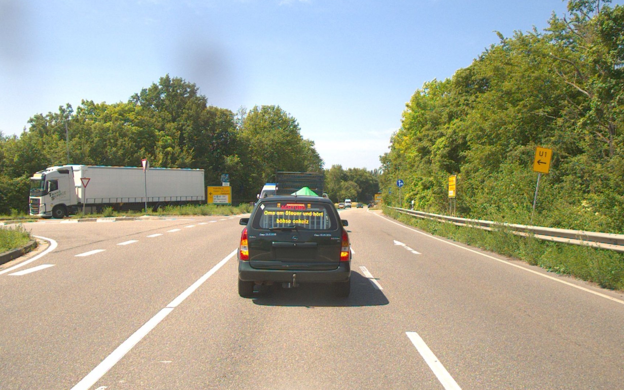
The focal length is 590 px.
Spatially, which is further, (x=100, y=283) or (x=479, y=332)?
(x=100, y=283)

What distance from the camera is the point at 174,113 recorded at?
71.7 metres

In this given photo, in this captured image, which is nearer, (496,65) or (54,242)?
(54,242)

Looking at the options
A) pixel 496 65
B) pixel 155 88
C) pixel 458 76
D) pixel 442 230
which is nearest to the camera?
pixel 442 230

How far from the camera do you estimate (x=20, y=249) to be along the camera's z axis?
13.7 m

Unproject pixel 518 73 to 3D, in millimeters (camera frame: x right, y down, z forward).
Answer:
(8454, -4718, 24018)

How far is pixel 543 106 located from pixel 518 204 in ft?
23.8

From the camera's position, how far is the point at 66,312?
7322 millimetres

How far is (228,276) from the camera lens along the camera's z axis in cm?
1066

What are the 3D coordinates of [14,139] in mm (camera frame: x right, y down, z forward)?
(-27988, -4989, 55344)

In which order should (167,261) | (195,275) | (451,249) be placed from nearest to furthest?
(195,275) < (167,261) < (451,249)

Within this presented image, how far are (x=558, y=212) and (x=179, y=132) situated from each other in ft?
173

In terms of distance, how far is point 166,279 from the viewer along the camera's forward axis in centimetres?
1008

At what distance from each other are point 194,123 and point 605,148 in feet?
172

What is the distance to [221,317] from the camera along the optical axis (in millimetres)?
7168

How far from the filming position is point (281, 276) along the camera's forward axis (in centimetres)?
791

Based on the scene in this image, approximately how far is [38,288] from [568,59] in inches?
776

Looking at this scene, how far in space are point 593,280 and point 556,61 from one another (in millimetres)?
16468

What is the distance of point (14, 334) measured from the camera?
244 inches

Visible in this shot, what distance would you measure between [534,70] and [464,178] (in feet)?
25.3

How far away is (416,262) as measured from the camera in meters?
13.3

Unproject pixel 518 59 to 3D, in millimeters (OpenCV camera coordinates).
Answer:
(8587, -5369, 24474)
